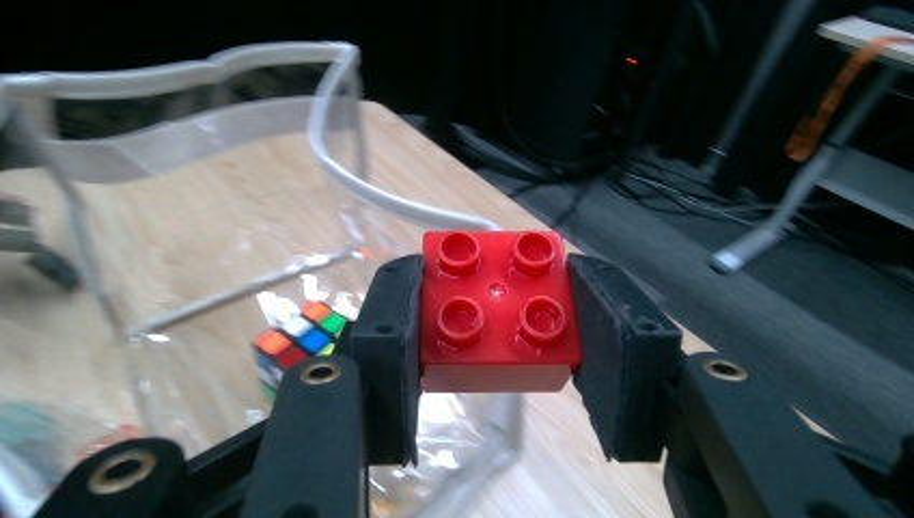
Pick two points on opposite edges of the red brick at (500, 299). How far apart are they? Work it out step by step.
Physical span ≈ 3.6 cm
Endpoints: (500, 232), (500, 391)
Apparent span = 391 - 232 = 159 px
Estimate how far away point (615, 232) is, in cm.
167.3
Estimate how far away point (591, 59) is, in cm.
153.3
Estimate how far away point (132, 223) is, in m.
0.448
